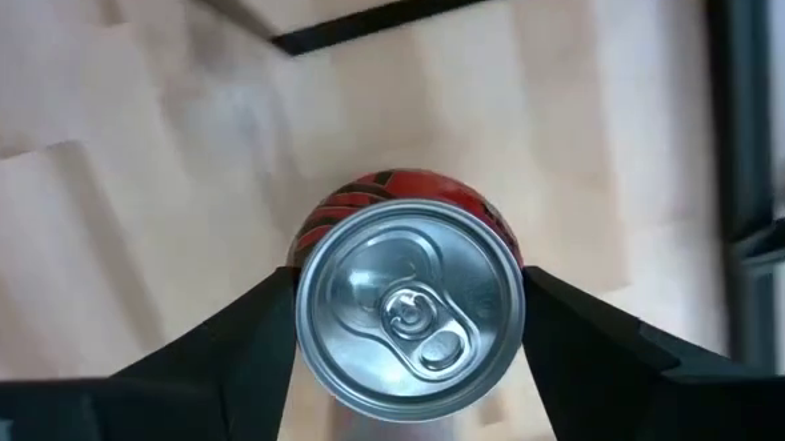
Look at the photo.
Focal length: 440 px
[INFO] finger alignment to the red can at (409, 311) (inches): left 0.1 / down 0.1
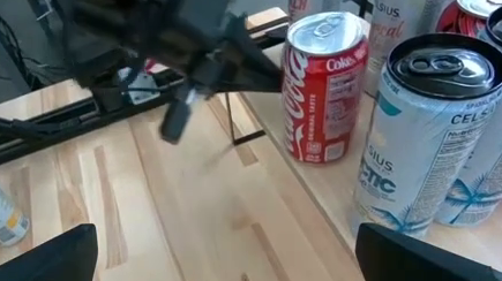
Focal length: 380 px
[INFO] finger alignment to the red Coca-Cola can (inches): right 3.4 / up 0.8
